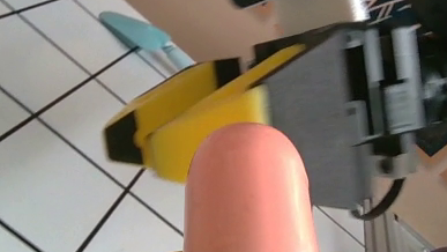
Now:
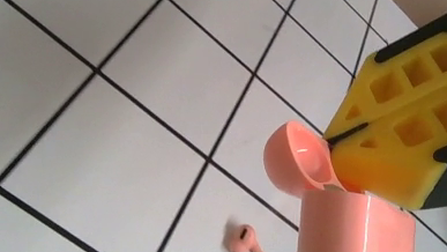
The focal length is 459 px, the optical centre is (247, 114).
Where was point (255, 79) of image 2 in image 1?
[128, 195]
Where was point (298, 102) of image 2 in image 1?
[175, 218]
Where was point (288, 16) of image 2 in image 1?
hidden
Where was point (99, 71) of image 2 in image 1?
out of view
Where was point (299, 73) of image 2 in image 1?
[178, 191]
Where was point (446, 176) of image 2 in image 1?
moved
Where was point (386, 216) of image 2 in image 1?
moved
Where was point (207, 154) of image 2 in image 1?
out of view
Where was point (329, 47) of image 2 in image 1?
hidden
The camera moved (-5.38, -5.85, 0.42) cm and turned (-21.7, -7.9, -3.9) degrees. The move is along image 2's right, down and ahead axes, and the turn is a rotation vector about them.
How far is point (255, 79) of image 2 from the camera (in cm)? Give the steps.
Same point in image 1: (128, 195)
Lens distortion: small
Without the rotation = (128, 195) rotated by (21.7, 7.9, 3.9) degrees = (194, 13)
Disparity in y = 13 − 79 = -66 px
Pixels from centre = 13 − 114 = -101 px
Depth = (focal length × move down − pixels from centre × move ahead) ÷ disparity = (459 × (-5.85) − (-101) × 0.42) ÷ (-66) = (-2685.15 − (-42.42)) ÷ (-66) = -2642.73 ÷ (-66) = 40.0 cm
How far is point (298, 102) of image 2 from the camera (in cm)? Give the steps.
Same point in image 1: (175, 218)
Lens distortion: small
Without the rotation = (175, 218) rotated by (21.7, 7.9, 3.9) degrees = (239, 39)
Disparity in y = 39 − 102 = -63 px
Pixels from centre = 39 − 114 = -75 px
Depth = (focal length × move down − pixels from centre × move ahead) ÷ disparity = (459 × (-5.85) − (-75) × 0.42) ÷ (-63) = (-2685.15 − (-31.5)) ÷ (-63) = -2653.65 ÷ (-63) = 42.1 cm
